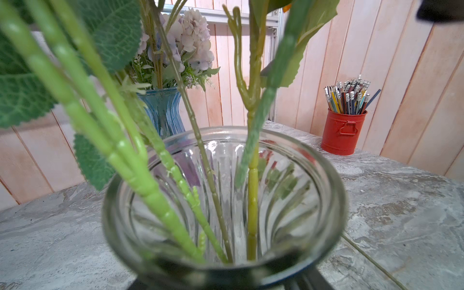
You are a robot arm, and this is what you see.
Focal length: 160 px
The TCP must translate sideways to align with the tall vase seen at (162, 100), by 0.114 metres to the left.
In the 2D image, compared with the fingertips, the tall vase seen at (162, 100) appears higher.
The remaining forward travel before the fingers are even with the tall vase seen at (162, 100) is 0.224 metres.
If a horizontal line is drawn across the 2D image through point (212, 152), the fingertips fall below it.
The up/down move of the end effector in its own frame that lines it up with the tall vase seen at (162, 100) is 0.031 metres up.
